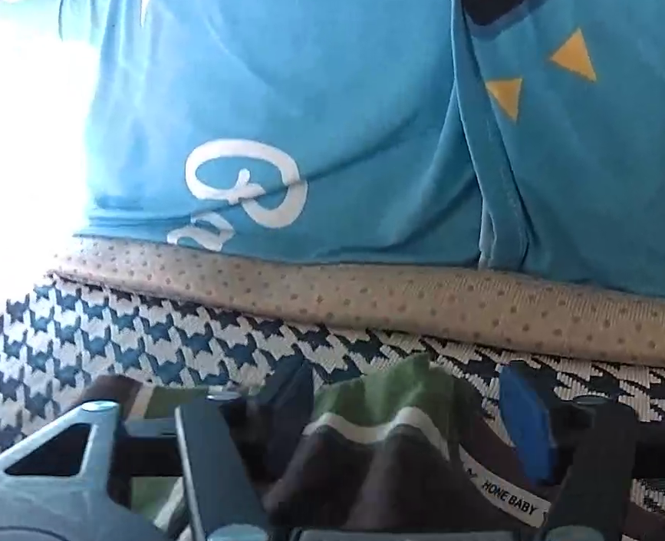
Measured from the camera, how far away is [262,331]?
0.850 feet

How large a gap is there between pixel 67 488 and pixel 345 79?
22.7 cm

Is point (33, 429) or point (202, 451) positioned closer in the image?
point (202, 451)

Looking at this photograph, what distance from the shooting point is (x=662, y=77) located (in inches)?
7.73

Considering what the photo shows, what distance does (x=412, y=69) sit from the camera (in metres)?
0.24

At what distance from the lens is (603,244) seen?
22.3cm

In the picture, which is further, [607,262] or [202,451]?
[607,262]

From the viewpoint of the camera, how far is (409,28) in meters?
0.24

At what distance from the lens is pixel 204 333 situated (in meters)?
0.26

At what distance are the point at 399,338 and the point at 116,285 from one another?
0.16m

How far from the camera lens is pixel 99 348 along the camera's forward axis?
26.1 centimetres

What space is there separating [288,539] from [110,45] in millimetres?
329

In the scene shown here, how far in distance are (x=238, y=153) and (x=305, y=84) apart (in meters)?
0.05

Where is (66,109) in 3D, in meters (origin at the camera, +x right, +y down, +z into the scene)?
(-0.178, -0.102, 0.339)

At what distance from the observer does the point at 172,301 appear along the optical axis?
29.0 cm

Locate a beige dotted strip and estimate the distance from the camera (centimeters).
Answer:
(554, 308), 22.4 centimeters

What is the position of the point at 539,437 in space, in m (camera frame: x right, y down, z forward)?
(0.035, 0.030, 0.092)

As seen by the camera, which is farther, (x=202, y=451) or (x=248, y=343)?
(x=248, y=343)
